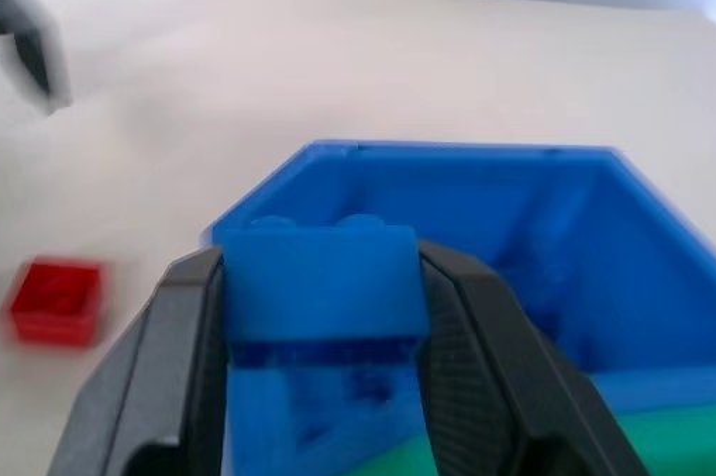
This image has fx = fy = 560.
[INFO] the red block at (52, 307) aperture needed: 3.6 centimetres
